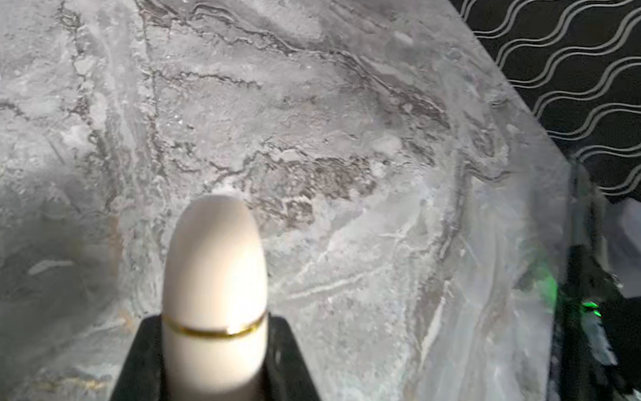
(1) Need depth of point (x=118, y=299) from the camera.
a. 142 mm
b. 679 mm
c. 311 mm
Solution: a
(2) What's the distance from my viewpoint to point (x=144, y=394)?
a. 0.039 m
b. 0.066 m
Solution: b
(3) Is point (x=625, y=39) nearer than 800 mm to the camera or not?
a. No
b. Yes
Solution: b
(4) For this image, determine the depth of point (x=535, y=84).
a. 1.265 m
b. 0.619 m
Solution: b
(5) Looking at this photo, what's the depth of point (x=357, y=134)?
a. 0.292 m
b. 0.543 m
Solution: a
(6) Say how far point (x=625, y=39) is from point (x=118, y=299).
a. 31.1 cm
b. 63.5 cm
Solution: b
